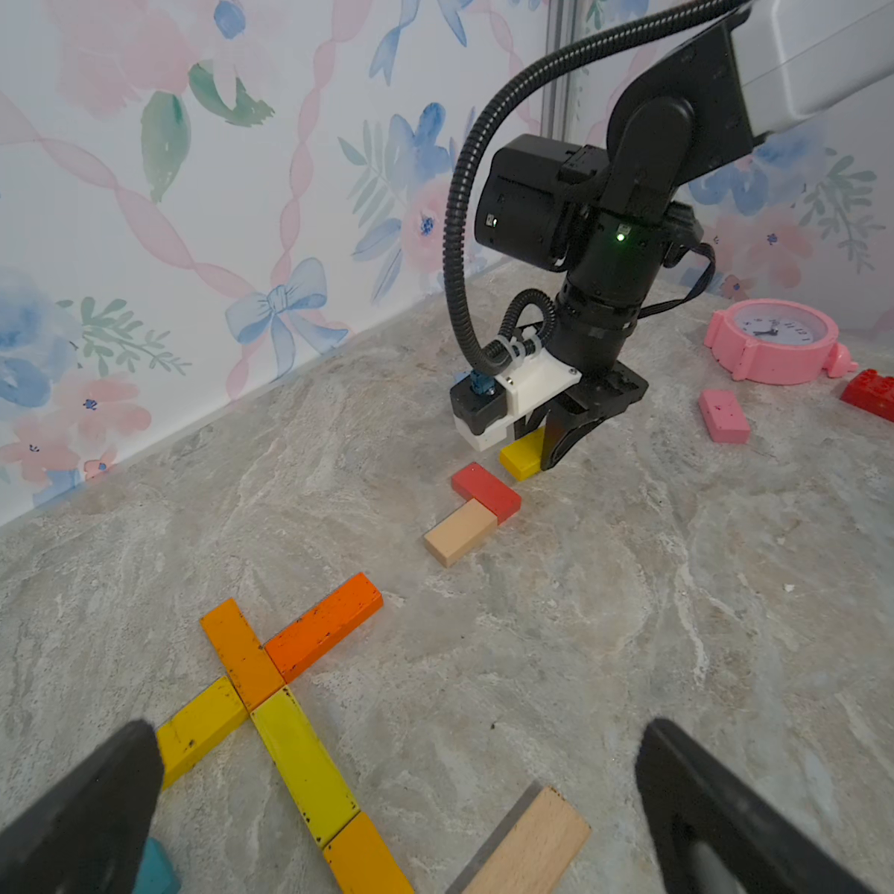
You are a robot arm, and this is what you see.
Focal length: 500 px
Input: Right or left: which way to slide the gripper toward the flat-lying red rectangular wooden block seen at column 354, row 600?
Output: left
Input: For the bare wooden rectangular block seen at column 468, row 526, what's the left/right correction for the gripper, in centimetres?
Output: 5.6 centimetres to the right
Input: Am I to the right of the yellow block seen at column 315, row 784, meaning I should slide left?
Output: yes
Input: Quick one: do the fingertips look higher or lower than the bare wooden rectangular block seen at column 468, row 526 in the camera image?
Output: lower
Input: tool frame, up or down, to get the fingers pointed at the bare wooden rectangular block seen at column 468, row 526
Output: down
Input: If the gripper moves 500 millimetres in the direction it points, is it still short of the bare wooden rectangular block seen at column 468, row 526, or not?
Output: no
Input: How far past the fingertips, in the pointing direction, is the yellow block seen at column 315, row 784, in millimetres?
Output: 120 millimetres
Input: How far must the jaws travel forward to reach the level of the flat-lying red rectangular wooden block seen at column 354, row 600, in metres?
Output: 0.231 metres
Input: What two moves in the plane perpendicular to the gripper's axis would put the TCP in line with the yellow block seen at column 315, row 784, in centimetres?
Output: 5.1 centimetres to the left, then 21.0 centimetres down
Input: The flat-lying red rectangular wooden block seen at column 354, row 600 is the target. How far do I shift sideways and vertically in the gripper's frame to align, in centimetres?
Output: 3.6 centimetres to the left, then 17.9 centimetres down
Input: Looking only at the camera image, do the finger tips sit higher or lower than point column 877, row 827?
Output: higher
